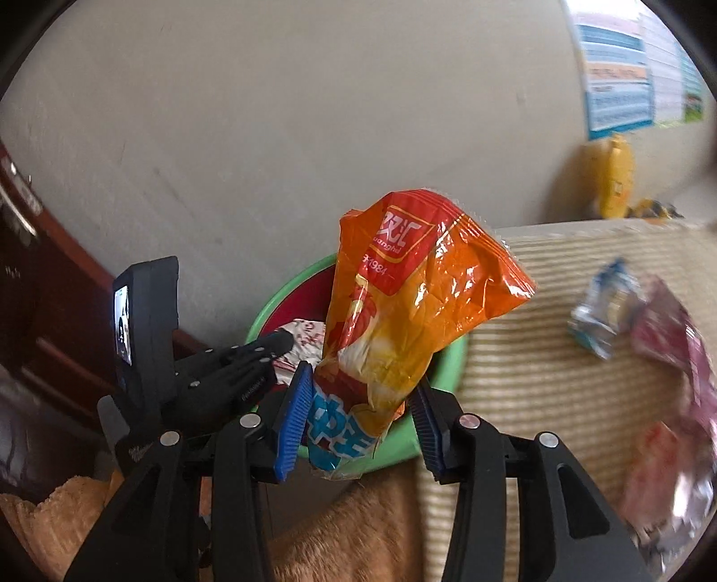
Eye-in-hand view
* **farther from camera (the point at [586, 219] vs the point at [262, 196]):** point at [586, 219]
* **the point at [352, 233] depth (from camera) (cm):** 11.8
* **depth to the point at [561, 264] (cm):** 22.8
* **camera range to the point at [506, 168] (cm):** 42.7
* **range to the point at [494, 135] (cm):** 37.7
* **depth to the point at [309, 181] (cm):** 40.3
